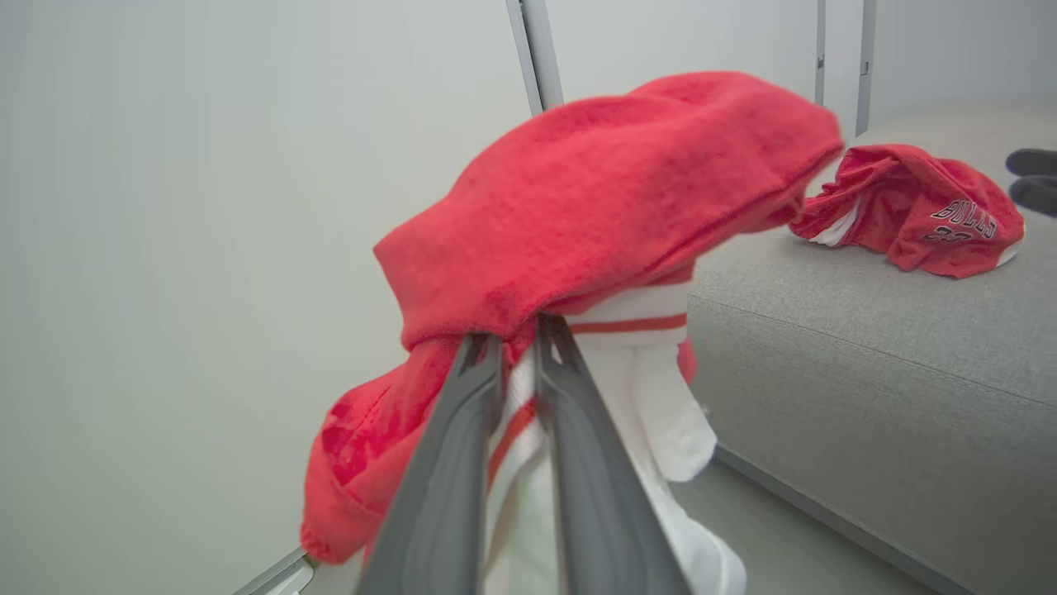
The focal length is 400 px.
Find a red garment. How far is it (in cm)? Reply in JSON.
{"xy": [908, 205], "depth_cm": 41.3}
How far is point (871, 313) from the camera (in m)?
0.392
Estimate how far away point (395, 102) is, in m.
0.577
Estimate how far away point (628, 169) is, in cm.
8.5
